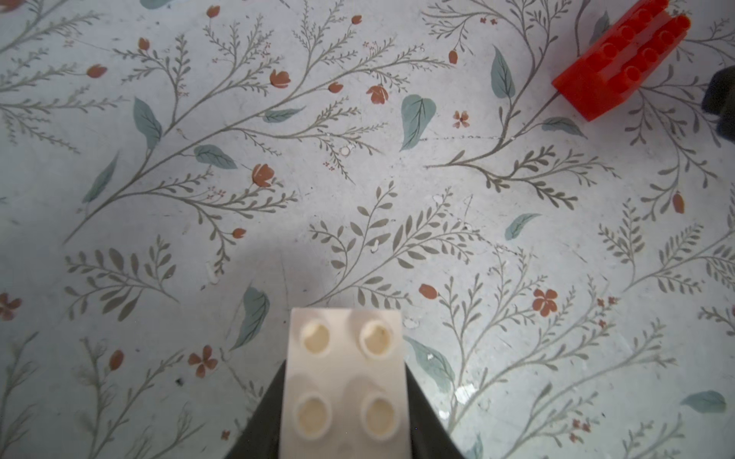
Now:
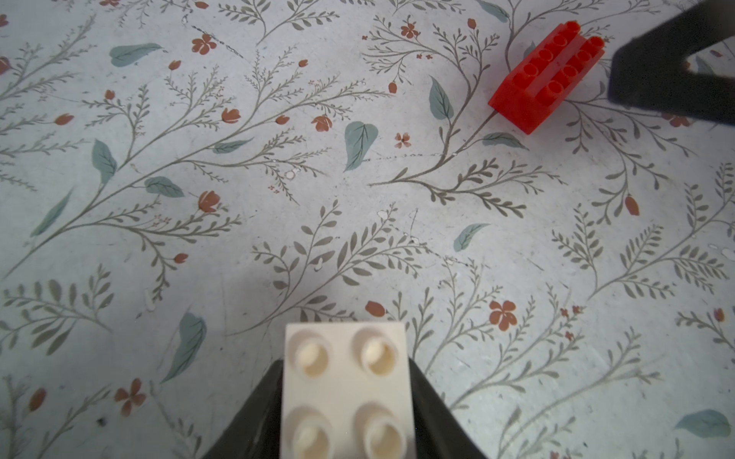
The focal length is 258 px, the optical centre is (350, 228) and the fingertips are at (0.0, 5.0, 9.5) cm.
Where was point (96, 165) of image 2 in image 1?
[140, 128]
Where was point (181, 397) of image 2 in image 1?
[250, 364]
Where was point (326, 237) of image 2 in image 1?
[382, 219]
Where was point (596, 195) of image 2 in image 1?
[646, 191]
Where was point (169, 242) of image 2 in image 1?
[226, 216]
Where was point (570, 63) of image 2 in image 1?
[652, 46]
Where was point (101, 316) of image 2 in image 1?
[166, 287]
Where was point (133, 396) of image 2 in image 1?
[206, 361]
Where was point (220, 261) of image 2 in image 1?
[278, 238]
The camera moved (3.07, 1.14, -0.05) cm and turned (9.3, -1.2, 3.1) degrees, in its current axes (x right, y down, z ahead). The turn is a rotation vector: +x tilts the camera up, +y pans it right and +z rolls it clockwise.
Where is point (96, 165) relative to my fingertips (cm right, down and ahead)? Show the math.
Same point in image 1: (140, 128)
Lens distortion: small
Without the rotation = (140, 128) rotated by (-9.3, 1.2, -3.1) degrees = (154, 185)
Shift in x = 154 - 96 = 58 px
Pixels from centre = 154 - 350 = -196 px
Depth = (focal length · move right - pixels from centre · move ahead) / shift = (258 · 3.07 - (-196) · (-0.05)) / 58 = (792.06 - 9.8) / 58 = 782.26 / 58 = 13.5 cm
Right of the camera ≈ -13.3 cm
Down from the camera ≈ -3.1 cm
Offset = (right, down, depth) - fingertips = (-13.3, -3.1, 13.5) - (0.0, 5.0, 9.5) = (-13.3, -8.1, 4.0) cm
Is that point where the fingertips would close? no
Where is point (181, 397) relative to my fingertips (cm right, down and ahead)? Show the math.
Same point in image 1: (250, 364)
Lens distortion: small
Without the rotation = (250, 364) rotated by (-9.3, 1.2, -3.1) degrees = (255, 428)
Shift in x = 255 - 181 = 74 px
Pixels from centre = 255 - 350 = -95 px
Depth = (focal length · move right - pixels from centre · move ahead) / shift = (258 · 3.07 - (-95) · (-0.05)) / 74 = (792.06 - 4.75) / 74 = 787.31 / 74 = 10.6 cm
Right of the camera ≈ -6.9 cm
Down from the camera ≈ 6.6 cm
Offset = (right, down, depth) - fingertips = (-6.9, 6.6, 10.6) - (0.0, 5.0, 9.5) = (-6.9, 1.6, 1.1) cm
Is that point where the fingertips would close? no
